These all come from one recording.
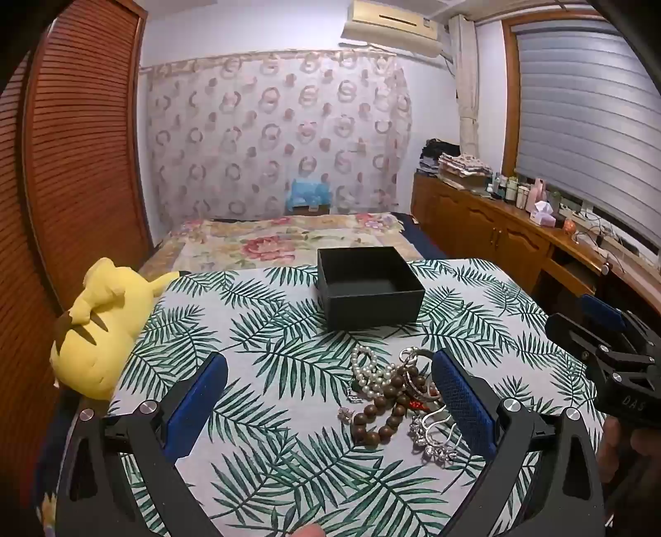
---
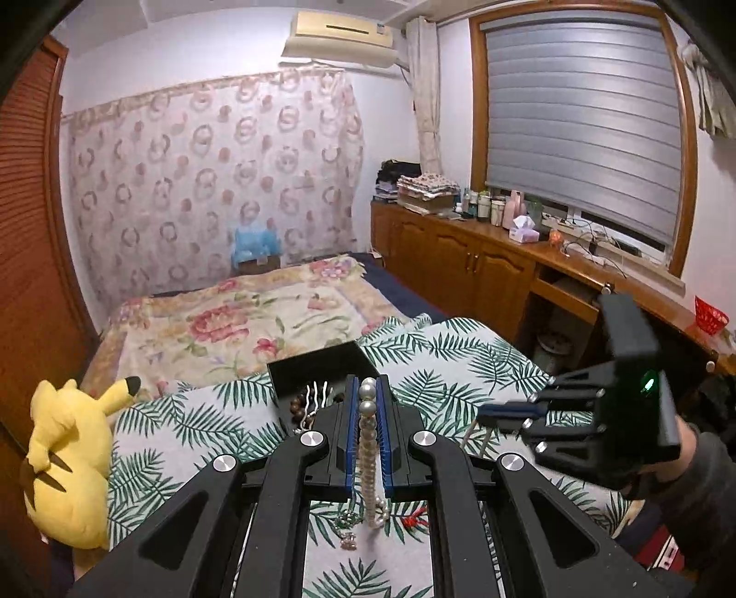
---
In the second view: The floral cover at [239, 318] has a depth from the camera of 1.095 meters.
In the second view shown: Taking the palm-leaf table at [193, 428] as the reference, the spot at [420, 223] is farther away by 1.513 meters.
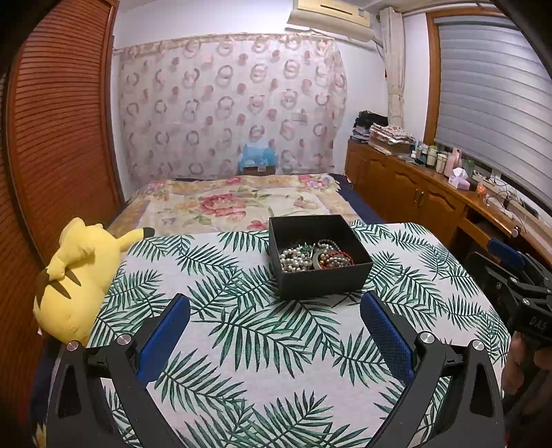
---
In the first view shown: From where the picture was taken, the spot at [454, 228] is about 1.731 meters away.
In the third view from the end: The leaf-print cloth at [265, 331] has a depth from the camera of 0.325 meters.
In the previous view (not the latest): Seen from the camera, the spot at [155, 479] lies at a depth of 0.231 meters.
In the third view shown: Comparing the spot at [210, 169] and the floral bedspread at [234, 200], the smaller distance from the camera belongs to the floral bedspread at [234, 200].
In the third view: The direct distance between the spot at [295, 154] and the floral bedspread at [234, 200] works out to 1.175 meters.
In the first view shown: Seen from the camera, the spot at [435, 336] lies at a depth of 0.323 meters.
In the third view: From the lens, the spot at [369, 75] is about 1.665 meters away.
